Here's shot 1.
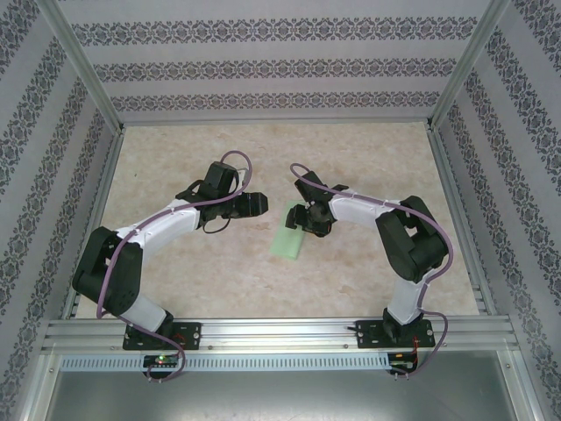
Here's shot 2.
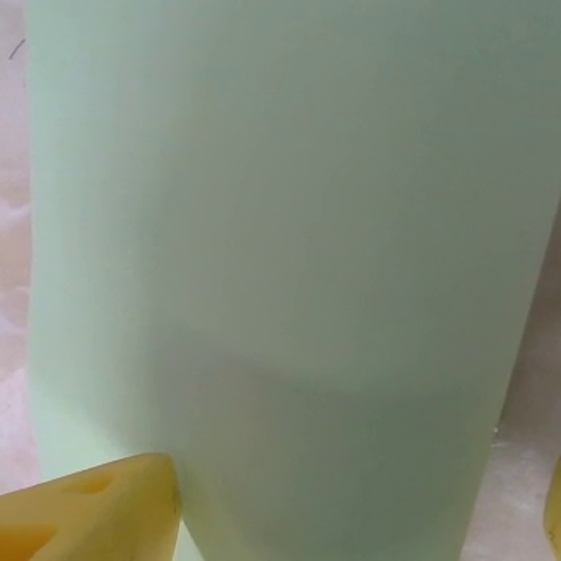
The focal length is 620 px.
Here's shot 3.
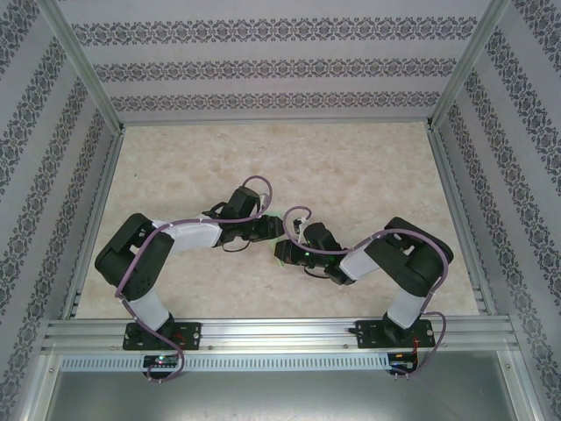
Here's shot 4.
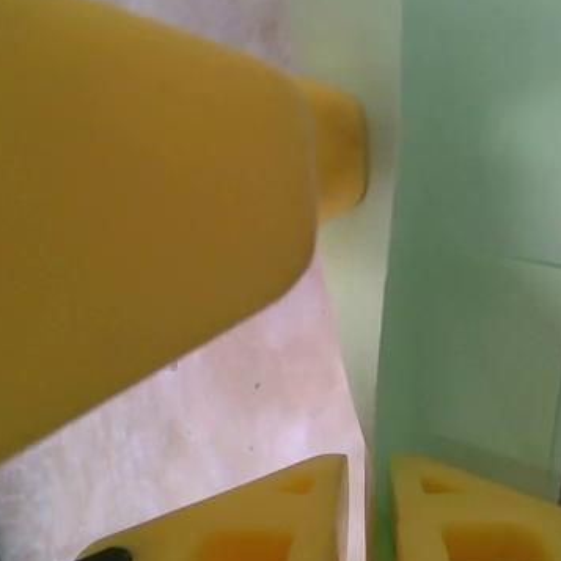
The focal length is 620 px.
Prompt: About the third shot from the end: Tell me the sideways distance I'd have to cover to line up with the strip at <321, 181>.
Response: left: 0.7 centimetres

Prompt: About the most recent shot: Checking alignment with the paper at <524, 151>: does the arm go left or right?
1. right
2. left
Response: 1. right

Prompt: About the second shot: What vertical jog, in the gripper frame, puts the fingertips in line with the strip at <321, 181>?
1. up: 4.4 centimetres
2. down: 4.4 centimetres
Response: 1. up: 4.4 centimetres

